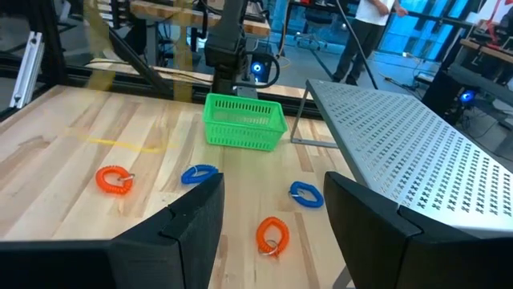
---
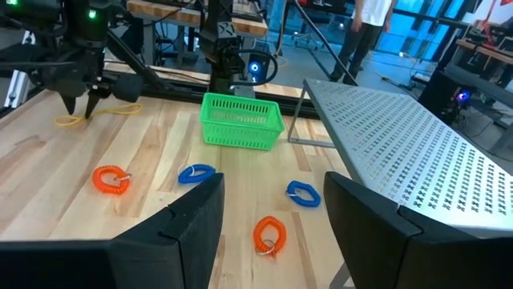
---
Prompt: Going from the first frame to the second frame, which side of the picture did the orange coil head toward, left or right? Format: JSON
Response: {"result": "left"}

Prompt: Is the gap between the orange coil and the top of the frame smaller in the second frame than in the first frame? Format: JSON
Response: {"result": "yes"}

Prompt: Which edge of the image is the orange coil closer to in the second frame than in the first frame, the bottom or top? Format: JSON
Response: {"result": "top"}

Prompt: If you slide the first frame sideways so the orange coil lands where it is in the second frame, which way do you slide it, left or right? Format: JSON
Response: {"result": "left"}

